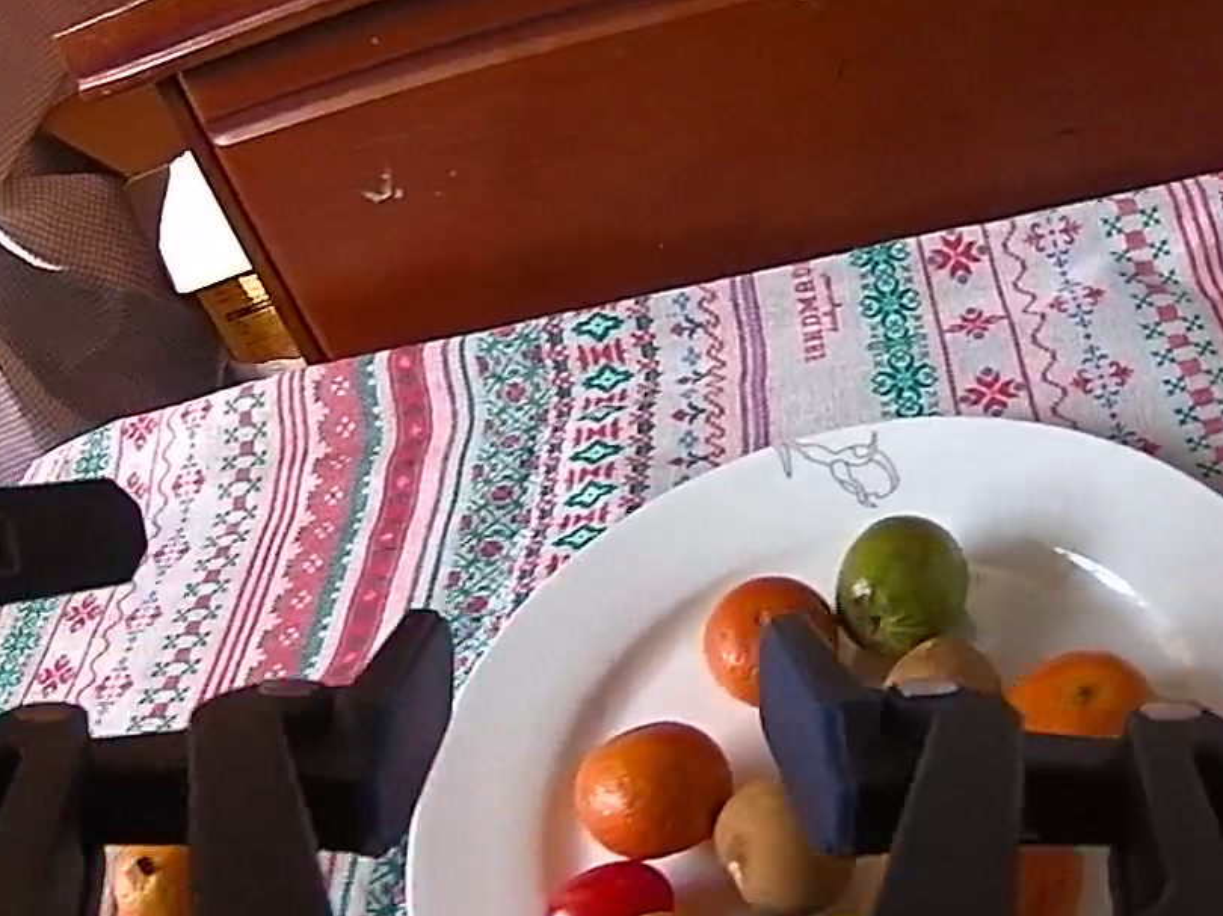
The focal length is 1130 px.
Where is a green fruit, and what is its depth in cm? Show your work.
Location: (903, 574)
Edges: (840, 615), (960, 551)
Apparent size = √((960 − 840)² + (615 − 551)²) = 136 px
Real size ≈ 3.0 cm
Distance = focal length × real size ÷ apparent size = 1130 × 3.0 ÷ 136 = 24.9 cm
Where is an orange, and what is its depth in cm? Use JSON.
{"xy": [653, 793], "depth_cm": 21.0}
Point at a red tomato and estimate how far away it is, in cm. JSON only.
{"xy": [610, 894], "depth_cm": 20.4}
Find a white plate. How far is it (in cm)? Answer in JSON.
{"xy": [1087, 540], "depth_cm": 24.4}
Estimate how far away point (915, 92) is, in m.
0.329
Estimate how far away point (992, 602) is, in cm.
24.7
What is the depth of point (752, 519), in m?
0.285
